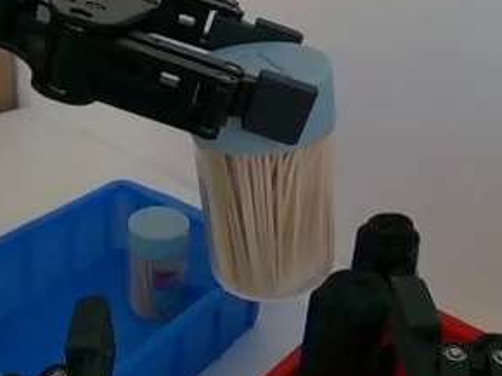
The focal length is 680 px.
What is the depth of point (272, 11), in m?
0.640
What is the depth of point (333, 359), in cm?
34.5
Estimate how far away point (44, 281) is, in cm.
56.3
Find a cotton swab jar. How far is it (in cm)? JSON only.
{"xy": [267, 193], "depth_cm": 21.8}
